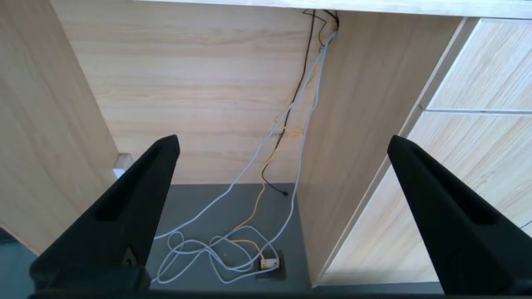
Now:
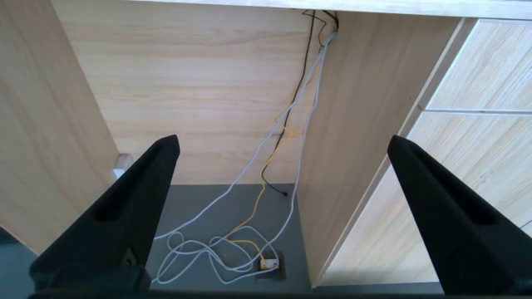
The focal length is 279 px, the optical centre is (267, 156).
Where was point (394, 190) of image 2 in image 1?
[394, 190]
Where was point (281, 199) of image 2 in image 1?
[281, 199]
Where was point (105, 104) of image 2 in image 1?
[105, 103]
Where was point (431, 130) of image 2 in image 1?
[431, 130]
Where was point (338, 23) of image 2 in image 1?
[339, 22]
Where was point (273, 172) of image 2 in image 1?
[273, 171]
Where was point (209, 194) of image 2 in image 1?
[209, 194]
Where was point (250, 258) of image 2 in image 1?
[250, 258]
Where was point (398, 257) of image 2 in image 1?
[398, 256]
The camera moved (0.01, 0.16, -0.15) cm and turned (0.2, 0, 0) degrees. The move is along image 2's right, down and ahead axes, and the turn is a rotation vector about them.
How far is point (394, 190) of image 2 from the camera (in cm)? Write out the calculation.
Same point in image 1: (394, 190)
Lens distortion: small
Without the rotation = (394, 190) rotated by (-0.2, 0, 0) degrees = (394, 191)
Disparity in y = 191 − 190 = 1 px, too small to triangulate
Depth ≈ 52.1 cm
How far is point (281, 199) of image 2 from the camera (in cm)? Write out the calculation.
Same point in image 1: (281, 199)
Lens distortion: small
Without the rotation = (281, 199) rotated by (-0.2, 0, 0) degrees = (281, 200)
Disparity in y = 200 − 199 = 1 px, too small to triangulate
Depth ≈ 114.1 cm
